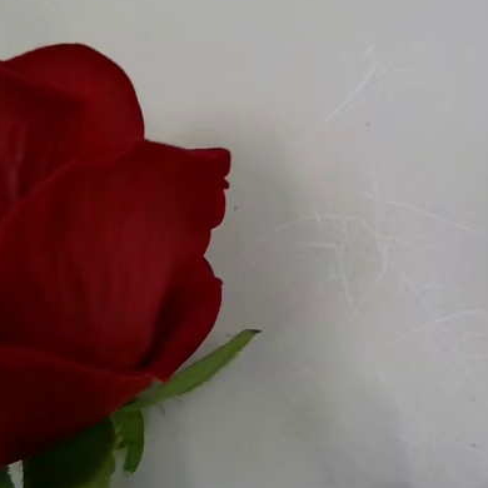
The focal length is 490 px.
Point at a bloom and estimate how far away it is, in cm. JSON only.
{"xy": [39, 257], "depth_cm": 6.6}
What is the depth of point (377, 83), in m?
0.121
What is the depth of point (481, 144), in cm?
11.8
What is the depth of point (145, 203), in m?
0.077
